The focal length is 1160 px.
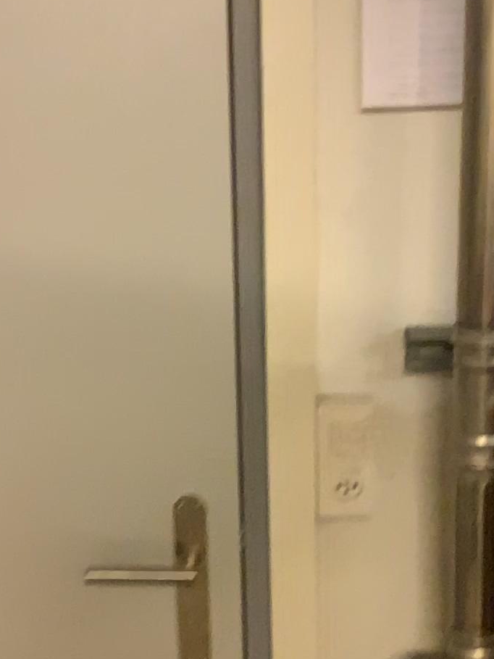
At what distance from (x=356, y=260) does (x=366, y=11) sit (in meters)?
0.28

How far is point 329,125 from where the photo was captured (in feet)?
4.37

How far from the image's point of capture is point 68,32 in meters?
1.30

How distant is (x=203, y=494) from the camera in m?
1.40

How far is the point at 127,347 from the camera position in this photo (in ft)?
4.48

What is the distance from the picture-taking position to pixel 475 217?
113cm

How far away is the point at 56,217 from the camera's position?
1339mm

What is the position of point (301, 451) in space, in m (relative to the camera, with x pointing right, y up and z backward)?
(0.07, -0.15, -1.38)

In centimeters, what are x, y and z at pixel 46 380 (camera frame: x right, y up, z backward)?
(-24, -6, -137)

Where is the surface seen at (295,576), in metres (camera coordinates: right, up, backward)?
(0.06, -0.30, -1.42)

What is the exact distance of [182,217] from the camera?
134 cm

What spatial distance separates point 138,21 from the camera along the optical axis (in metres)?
1.30

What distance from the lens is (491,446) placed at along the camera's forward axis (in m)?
1.13
